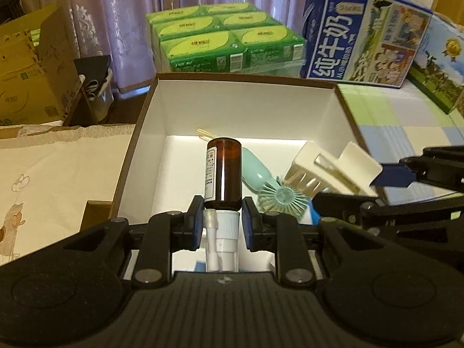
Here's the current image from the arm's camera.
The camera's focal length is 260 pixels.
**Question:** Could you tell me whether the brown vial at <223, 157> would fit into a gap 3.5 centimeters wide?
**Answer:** yes

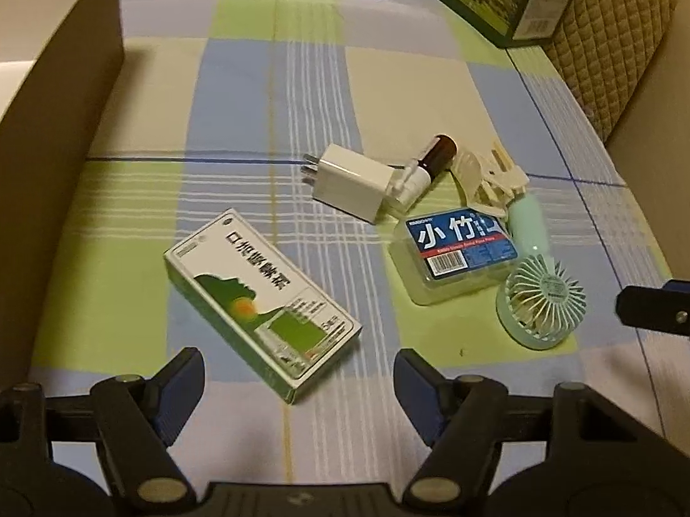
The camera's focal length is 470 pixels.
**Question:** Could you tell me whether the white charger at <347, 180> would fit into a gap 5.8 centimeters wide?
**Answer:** yes

